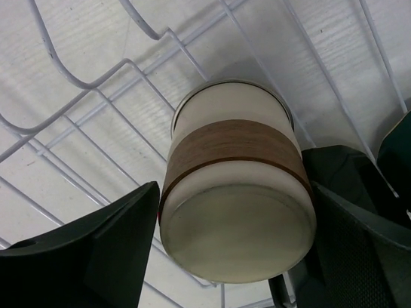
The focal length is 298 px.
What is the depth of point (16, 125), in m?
0.224
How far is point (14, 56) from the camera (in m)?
0.195
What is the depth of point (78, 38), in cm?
18.6
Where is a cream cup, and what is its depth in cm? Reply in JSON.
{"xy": [235, 163], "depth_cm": 10.9}
